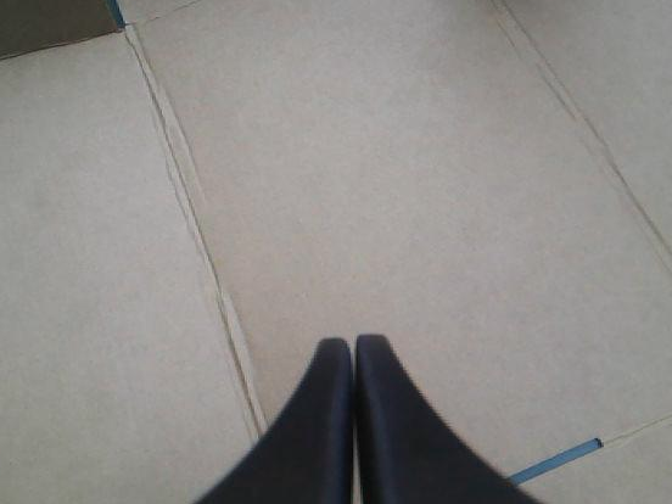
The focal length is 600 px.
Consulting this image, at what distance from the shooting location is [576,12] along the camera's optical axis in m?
0.402

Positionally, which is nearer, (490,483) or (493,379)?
(490,483)

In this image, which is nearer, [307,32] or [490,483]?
[490,483]

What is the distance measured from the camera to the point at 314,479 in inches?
2.85

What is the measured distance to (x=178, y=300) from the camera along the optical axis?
1.191 ft

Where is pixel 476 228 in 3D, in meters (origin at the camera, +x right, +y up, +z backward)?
(0.085, 0.014, -0.361)

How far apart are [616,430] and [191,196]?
0.280m

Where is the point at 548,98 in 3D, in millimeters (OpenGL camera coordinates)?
(138, 100, -386)

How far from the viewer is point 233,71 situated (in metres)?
0.418

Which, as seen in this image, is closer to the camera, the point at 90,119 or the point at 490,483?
the point at 490,483

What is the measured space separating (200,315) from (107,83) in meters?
0.187

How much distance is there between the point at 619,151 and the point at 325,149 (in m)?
0.183

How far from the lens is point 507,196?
14.42 inches

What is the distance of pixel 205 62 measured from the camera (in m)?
0.423

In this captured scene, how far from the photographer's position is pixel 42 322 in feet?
1.209

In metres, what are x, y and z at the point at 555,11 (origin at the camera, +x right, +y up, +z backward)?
(0.150, 0.164, -0.404)

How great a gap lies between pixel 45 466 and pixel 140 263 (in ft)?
0.397

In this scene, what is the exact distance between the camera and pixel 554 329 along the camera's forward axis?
0.336 m

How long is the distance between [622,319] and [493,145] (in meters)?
0.128

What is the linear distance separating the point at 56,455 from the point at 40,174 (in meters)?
0.180

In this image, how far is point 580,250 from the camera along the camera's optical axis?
1.147ft
